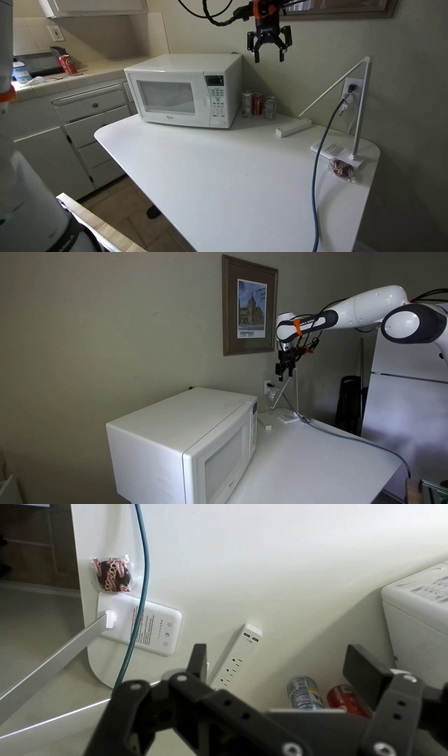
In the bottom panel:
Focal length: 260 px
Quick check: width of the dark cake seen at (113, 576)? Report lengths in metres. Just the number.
0.070
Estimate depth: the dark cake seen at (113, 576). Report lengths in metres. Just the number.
0.505
